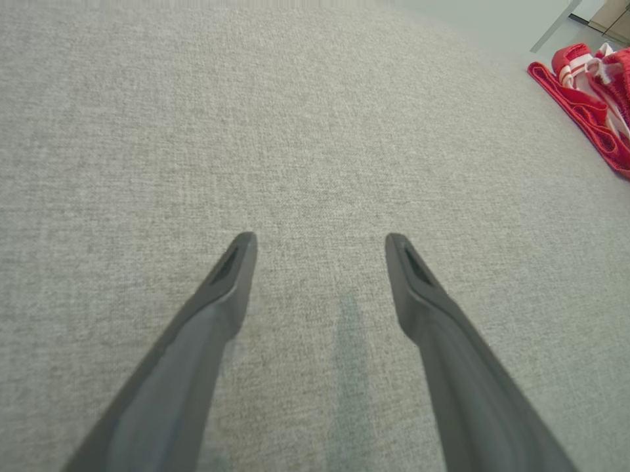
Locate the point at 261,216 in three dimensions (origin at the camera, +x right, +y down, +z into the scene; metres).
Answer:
(-0.021, -0.008, 0.126)

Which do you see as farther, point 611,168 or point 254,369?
point 611,168

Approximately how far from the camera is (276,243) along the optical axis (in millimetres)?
123

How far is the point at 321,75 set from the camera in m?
0.180

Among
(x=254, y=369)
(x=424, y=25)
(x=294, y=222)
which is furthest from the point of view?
(x=424, y=25)

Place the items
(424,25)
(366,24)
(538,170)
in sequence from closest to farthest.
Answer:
1. (538,170)
2. (366,24)
3. (424,25)

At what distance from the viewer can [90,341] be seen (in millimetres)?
91

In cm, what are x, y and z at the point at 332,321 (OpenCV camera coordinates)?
(0.7, 3.1, 11.9)

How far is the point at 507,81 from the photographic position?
11.16 inches

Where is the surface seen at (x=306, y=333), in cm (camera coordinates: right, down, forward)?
(-0.3, 3.4, 11.4)

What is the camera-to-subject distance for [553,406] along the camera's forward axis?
144mm

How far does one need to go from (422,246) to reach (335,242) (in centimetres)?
4.4

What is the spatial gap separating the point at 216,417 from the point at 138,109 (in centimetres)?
12.0

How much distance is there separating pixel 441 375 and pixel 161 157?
0.118 meters

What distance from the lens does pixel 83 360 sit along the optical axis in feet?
0.292

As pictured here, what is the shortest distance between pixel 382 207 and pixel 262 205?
0.185 feet

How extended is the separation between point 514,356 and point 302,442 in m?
0.102

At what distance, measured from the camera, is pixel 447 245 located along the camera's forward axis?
0.501ft

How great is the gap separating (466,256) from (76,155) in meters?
0.169

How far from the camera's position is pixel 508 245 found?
16.8cm

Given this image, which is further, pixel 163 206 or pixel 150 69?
pixel 150 69

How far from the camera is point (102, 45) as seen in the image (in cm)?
13.9
